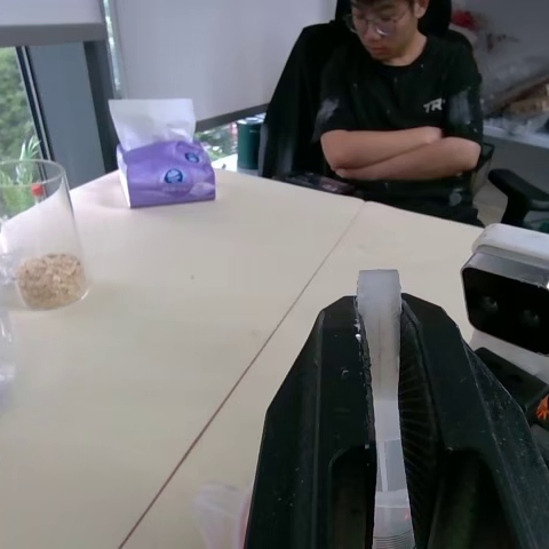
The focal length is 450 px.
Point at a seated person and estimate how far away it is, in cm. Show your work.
Pixel: (405, 102)
Opposite edges: (320, 105), (482, 114)
Size in pixels = √((482 - 320)² + (114 - 105)²) = 162 px
Real size ≈ 40.4 cm
Distance = focal length × real size / size in pixels = 450 × 40.4 / 162 = 112.2 cm
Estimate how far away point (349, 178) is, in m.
1.13
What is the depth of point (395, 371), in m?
0.10
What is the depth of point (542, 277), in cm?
16.6
